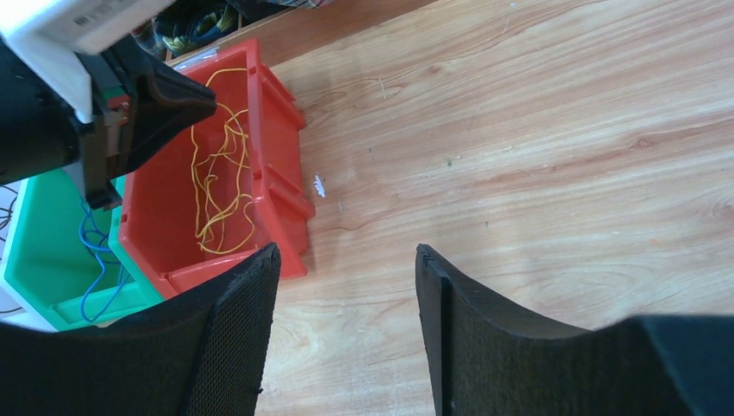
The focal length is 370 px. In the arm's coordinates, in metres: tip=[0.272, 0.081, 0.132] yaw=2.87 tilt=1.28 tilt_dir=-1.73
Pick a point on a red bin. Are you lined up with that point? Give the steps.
Red bin: pixel (159, 227)
Going straight down, the gripper lands at: (418, 298)
Offset right in the image ≈ -0.189 m
Offset up in the image ≈ 0.055 m
Image right, in the arm's axes = (cos(yaw), sin(yaw)) = (cos(2.87), sin(2.87)) = (-0.963, 0.268)
Image up, in the arm's axes = (-sin(yaw), cos(yaw)) = (-0.268, -0.963)
Move = offset right × image right + offset up × image up = -0.189 × (-0.963, 0.268) + 0.055 × (-0.268, -0.963) = (0.167, -0.104) m
Target = tip + move = (0.272, 0.081) + (0.167, -0.104) = (0.439, -0.023) m
Distance to move = √(0.167² + (-0.104)²) = 0.197 m
Lined up (within 0.02 m)? 0.197 ≥ 0.02, so no
